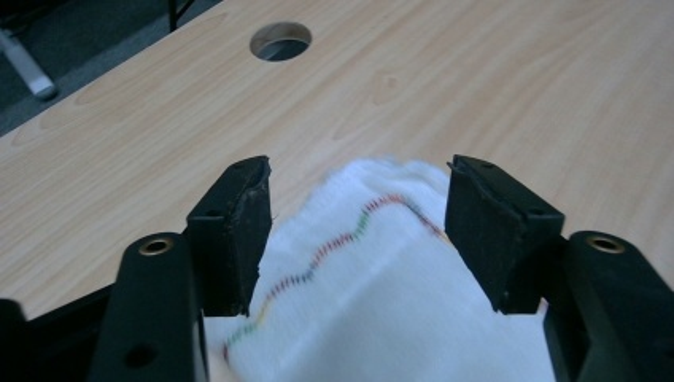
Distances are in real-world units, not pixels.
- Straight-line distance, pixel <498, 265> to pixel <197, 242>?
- ~0.069 m
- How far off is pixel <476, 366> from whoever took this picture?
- ~0.143 m
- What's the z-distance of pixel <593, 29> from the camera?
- ~0.257 m
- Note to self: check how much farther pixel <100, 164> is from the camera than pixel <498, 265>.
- ~0.141 m
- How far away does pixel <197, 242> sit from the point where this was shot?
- ~0.075 m
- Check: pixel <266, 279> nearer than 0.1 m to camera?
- no
